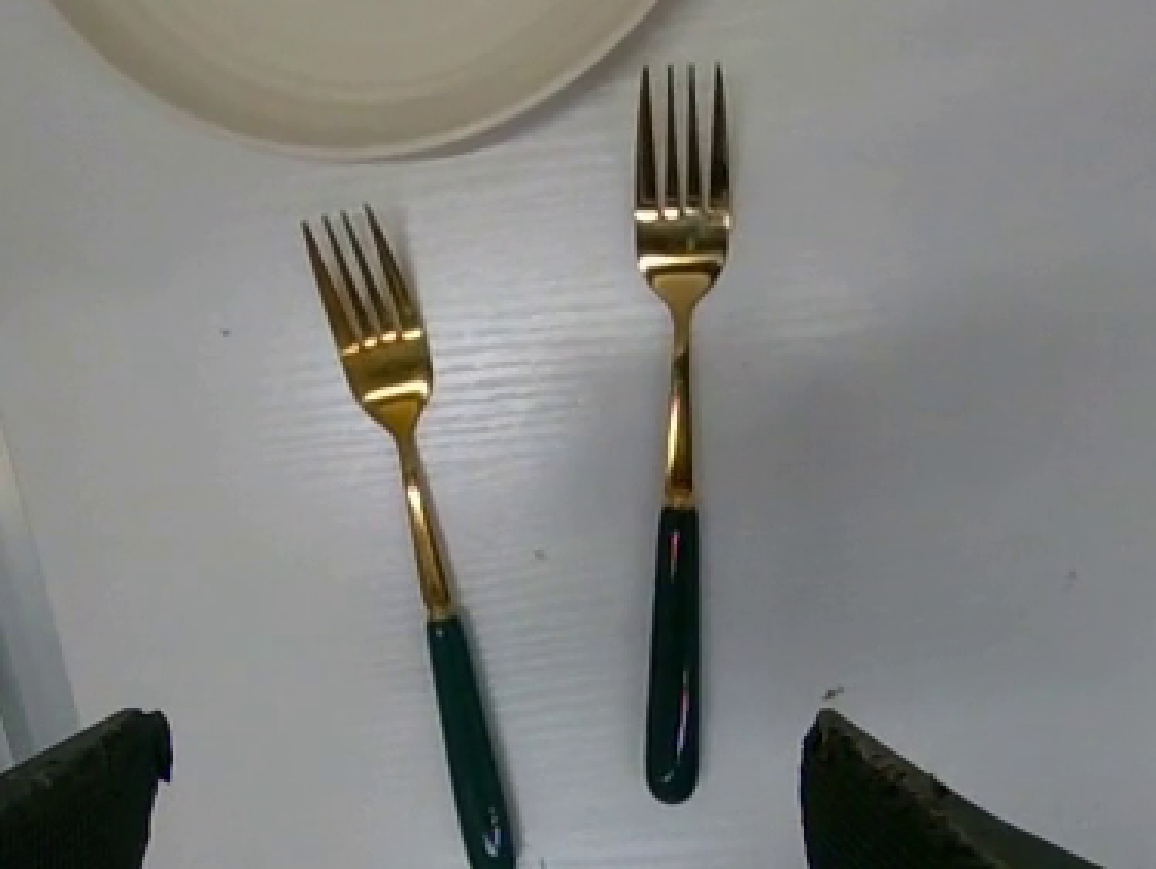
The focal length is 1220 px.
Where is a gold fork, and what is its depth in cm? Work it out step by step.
Position in the image: (372, 313)
Opposite edges: (347, 218), (515, 852)
Apparent size = √((515 − 347)² + (852 − 218)²) = 656 px
Real size ≈ 18.1 cm
Distance from the camera = focal length × real size ÷ apparent size = 1220 × 18.1 ÷ 656 = 33.7 cm
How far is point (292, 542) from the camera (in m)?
0.35
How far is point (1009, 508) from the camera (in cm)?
31.4
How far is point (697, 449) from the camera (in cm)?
32.3
